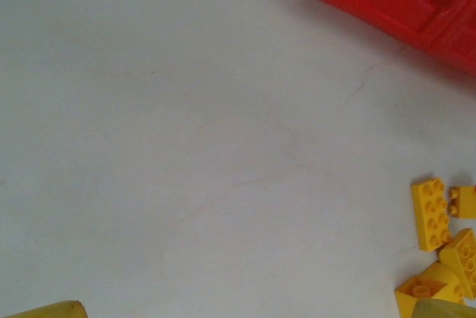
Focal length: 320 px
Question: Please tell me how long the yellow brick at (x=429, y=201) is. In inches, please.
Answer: Approx. 2.5 inches.

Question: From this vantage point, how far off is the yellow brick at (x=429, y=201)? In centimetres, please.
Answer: Approx. 29.1 centimetres.

